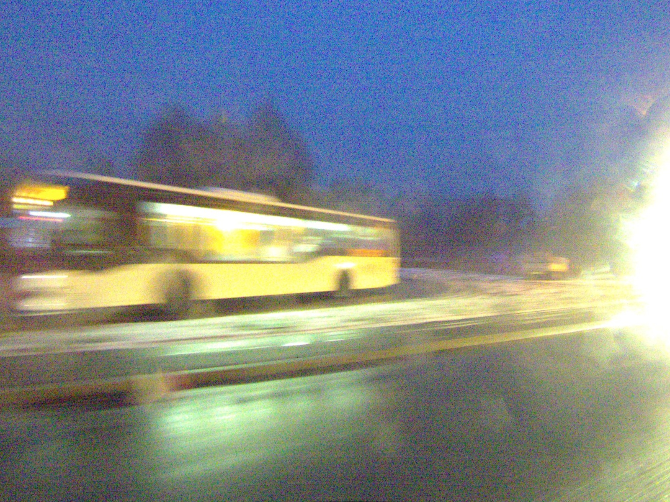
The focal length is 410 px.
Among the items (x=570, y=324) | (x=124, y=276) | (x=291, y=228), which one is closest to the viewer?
(x=570, y=324)

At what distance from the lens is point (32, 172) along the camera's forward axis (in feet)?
29.7

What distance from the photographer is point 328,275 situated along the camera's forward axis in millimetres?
14008

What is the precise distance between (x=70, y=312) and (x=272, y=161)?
12.9 m

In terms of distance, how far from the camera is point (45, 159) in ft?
27.9

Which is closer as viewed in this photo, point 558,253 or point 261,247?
point 261,247

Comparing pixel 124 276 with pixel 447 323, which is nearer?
pixel 447 323

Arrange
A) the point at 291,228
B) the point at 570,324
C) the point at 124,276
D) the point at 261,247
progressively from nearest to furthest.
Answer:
the point at 570,324 < the point at 124,276 < the point at 261,247 < the point at 291,228

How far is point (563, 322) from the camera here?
8282 millimetres

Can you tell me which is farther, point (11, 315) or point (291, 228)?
point (291, 228)

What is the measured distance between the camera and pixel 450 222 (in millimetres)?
51168

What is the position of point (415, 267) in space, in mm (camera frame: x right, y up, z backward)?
(6050, -1166, -30653)

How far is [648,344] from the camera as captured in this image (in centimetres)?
652

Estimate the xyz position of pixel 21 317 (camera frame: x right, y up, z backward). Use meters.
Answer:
(-6.27, -1.28, -8.63)

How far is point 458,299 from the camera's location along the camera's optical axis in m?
11.2

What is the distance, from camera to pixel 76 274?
28.0 ft

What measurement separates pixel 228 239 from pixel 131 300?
9.20 feet

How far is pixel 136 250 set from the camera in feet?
30.8

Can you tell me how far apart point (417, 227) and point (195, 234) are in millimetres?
33028

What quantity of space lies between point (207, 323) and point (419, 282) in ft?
43.2

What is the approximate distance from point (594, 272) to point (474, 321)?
21.6 m

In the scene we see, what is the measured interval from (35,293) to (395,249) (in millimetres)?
11664

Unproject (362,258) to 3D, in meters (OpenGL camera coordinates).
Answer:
(1.03, -0.27, -15.34)
